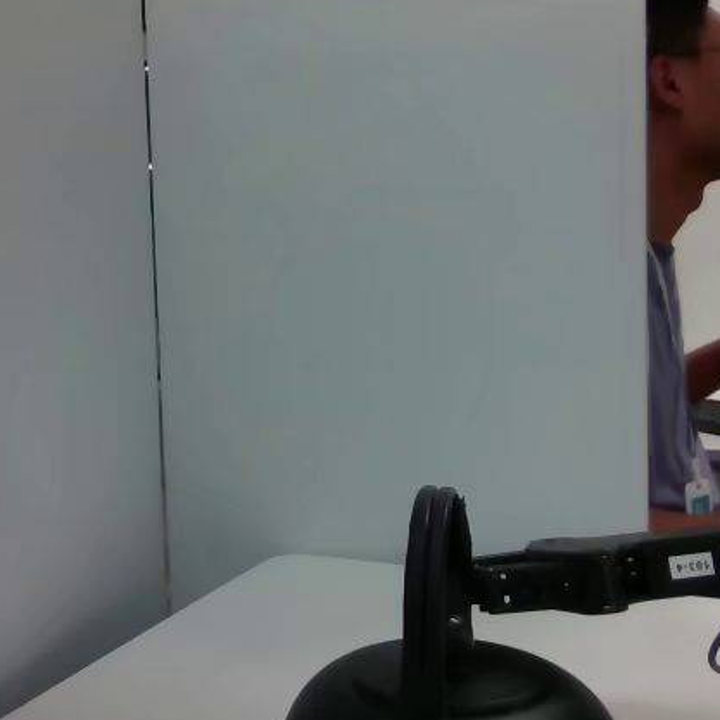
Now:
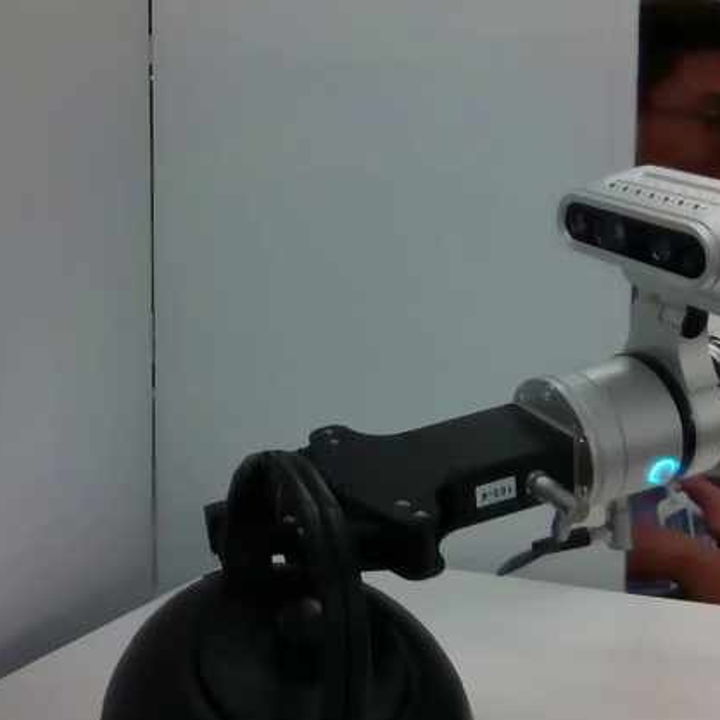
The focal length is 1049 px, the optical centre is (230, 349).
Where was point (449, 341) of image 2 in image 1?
[464, 334]
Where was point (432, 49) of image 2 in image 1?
[437, 35]
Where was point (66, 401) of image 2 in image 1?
[75, 410]
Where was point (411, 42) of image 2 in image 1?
[415, 29]
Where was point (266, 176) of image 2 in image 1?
[270, 172]
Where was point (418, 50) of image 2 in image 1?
[422, 37]
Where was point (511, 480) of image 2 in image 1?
moved
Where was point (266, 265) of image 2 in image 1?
[273, 262]
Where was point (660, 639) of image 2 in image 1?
[694, 635]
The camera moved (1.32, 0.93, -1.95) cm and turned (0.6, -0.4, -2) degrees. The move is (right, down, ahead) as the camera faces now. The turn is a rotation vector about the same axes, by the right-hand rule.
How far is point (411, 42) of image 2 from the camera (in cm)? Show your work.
Match in image 1: (415, 29)
Lens distortion: small
Without the rotation = (415, 29) rotated by (-0.6, 0.4, 2) degrees = (433, 47)
Shift in x = 433 - 411 = 22 px
Pixels from centre = 433 - 230 = 203 px
Depth = (focal length * move right - pixels from centre * move ahead) / shift = (1049 * 1.32 - 203 * (-1.95)) / 22 = (1384.68 - (-395.85)) / 22 = 1780.53 / 22 = 80.9 cm
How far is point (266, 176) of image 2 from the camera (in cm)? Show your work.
Match in image 1: (270, 172)
Lens distortion: small
Without the rotation = (270, 172) rotated by (-0.6, 0.4, 2) degrees = (283, 185)
Shift in x = 283 - 266 = 17 px
Pixels from centre = 283 - 230 = 53 px
Depth = (focal length * move right - pixels from centre * move ahead) / shift = (1049 * 1.32 - 53 * (-1.95)) / 17 = (1384.68 - (-103.35)) / 17 = 1488.03 / 17 = 87.5 cm
